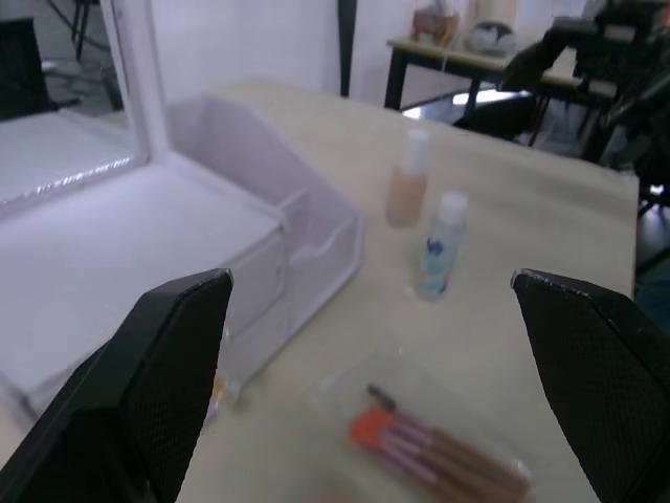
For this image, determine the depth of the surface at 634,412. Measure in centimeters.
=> 6 centimeters
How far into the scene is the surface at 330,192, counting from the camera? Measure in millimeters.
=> 374 millimeters
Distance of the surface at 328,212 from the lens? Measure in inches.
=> 15 inches
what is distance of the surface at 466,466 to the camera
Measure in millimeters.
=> 276 millimeters
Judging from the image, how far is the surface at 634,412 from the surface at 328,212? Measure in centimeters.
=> 33 centimeters
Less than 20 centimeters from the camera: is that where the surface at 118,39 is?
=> No
